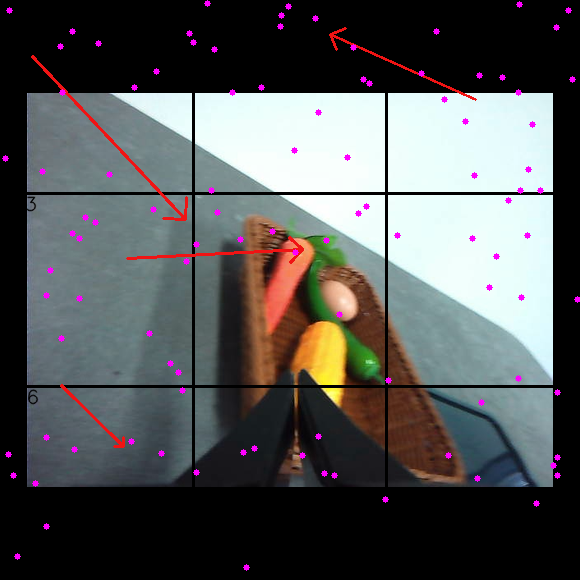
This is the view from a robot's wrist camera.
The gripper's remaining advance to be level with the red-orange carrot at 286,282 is 25.9 centimeters.
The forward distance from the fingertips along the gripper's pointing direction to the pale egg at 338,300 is 31.1 centimeters.
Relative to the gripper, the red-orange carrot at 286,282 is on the left.
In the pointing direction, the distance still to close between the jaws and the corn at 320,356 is 16.5 centimeters.
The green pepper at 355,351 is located 27.5 centimeters from the end effector's fingertips.
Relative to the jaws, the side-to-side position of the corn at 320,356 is 1.9 centimeters right.
